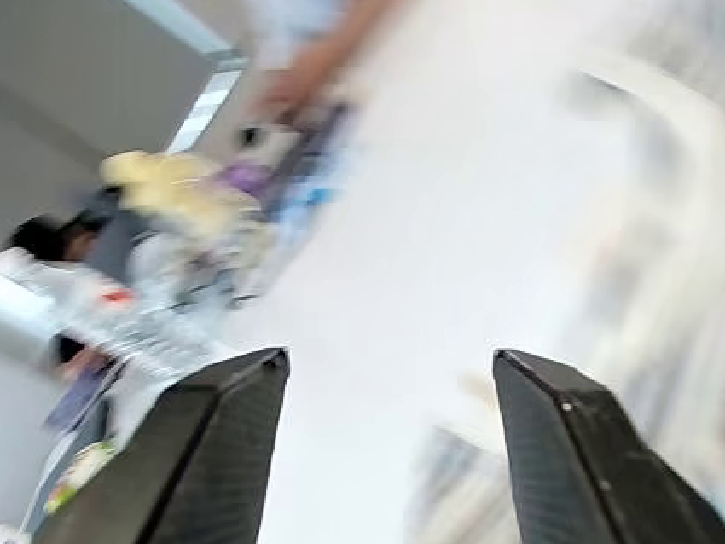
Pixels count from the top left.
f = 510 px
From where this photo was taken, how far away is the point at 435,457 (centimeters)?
18.3 centimeters
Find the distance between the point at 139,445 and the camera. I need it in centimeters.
6.5 centimeters
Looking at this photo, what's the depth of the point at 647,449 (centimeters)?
5.9 centimeters
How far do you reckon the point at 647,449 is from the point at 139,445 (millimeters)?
63 millimeters
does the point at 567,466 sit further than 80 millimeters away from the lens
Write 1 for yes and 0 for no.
0
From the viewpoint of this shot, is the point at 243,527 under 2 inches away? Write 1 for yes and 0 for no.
0
